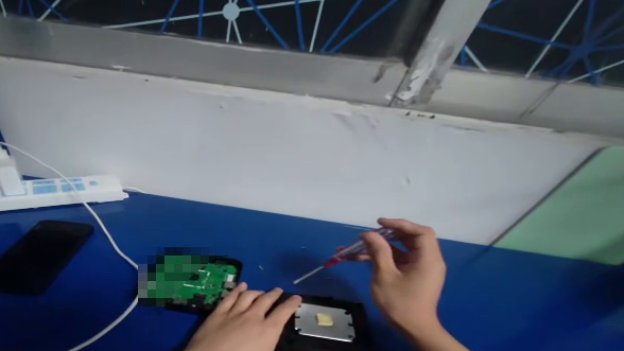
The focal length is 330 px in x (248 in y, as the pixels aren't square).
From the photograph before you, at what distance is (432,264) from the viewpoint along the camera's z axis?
32.1cm

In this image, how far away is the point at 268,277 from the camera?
40.2 centimetres

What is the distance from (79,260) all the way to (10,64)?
0.459m

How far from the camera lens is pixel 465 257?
65.9 cm

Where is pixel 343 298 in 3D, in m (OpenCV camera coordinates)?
(0.041, 0.194, 0.390)

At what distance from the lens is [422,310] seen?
0.303 meters

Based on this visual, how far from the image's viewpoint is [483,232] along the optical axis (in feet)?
2.119

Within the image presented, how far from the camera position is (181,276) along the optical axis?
1.186ft

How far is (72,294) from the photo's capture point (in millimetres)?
303

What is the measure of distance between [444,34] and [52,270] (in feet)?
2.081

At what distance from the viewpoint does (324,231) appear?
22.52 inches

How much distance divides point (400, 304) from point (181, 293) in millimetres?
228

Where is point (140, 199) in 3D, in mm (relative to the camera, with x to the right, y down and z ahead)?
(-319, 52, 583)

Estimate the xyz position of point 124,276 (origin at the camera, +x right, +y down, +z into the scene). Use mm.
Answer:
(-223, 156, 342)

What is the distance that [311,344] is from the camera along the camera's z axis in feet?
1.014

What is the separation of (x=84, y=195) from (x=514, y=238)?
0.735 meters
